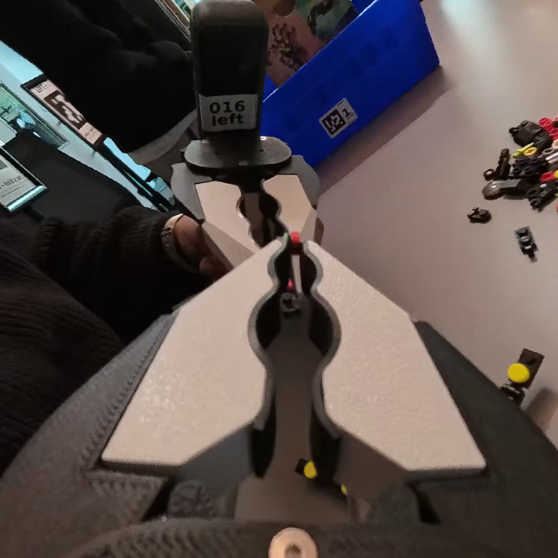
range to point (x=376, y=126)	18.6 inches
depth to point (x=424, y=123)	15.8 inches
nearest to cam (point (x=63, y=39)|point (x=293, y=409))	point (x=293, y=409)
point (x=122, y=78) distance from viewpoint	30.9 inches
more distant: point (x=291, y=6) or point (x=207, y=442)	point (x=291, y=6)
point (x=293, y=409) to point (x=63, y=39) dist	30.4 inches
Euclidean point (x=376, y=126)–point (x=291, y=6)	7.9 inches
